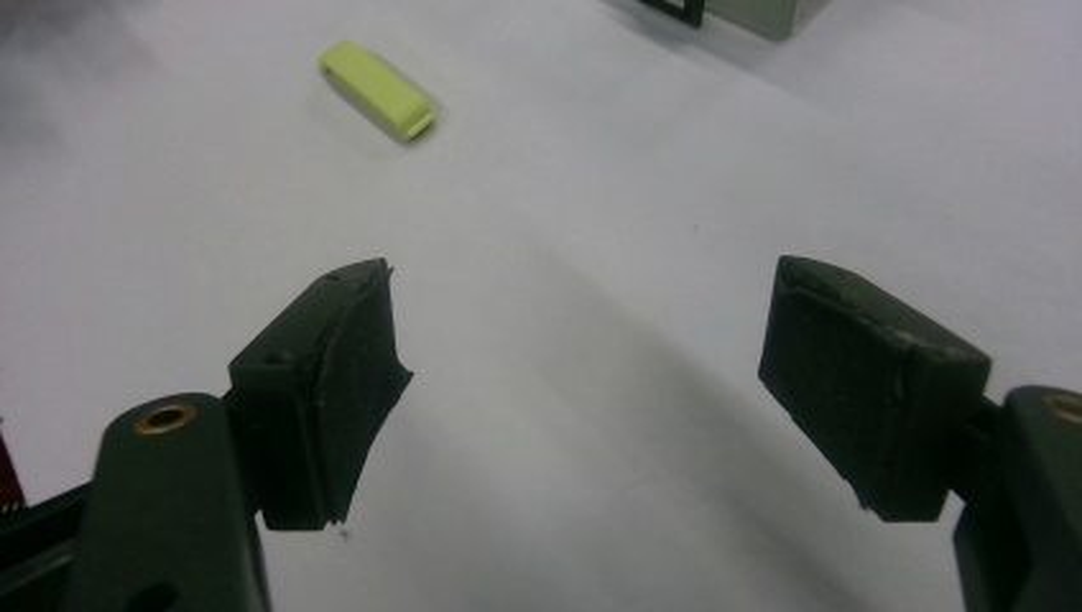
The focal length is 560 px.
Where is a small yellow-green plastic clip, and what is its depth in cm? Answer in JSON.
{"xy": [355, 70], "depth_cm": 19.5}
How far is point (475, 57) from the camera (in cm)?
20.0
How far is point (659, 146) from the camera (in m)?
0.166
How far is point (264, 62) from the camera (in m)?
0.227
